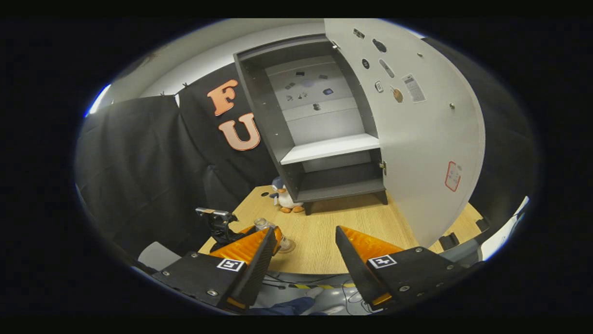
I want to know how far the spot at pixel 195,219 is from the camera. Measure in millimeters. 849
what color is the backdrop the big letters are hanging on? Black
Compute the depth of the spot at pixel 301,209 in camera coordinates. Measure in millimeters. 650
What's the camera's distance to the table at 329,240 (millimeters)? 451
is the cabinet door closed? No, it's open
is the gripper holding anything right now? No, it's empty
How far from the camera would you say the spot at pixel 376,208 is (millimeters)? 519
